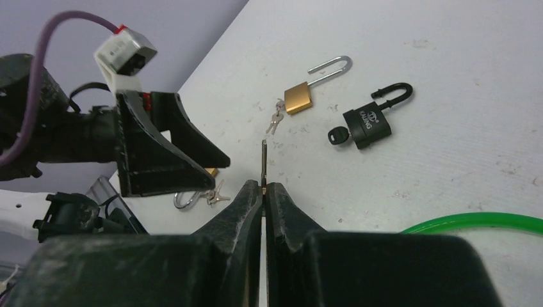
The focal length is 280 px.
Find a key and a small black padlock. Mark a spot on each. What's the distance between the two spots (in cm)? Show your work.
Key: at (278, 115), depth ≈ 50.5 cm
Small black padlock: at (368, 125), depth ≈ 36.3 cm
Gap across the image ≈ 11.8 cm
Depth gap = 50.5 - 36.3 = 14.2 cm
Distance = √(gap across the image² + depth gap²) = √(11.8² + 14.2²) = 18.5 cm
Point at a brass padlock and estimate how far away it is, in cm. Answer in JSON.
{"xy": [298, 102], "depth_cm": 47.6}
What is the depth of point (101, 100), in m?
0.71
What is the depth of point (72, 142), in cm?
29.3
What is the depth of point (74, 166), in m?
0.71
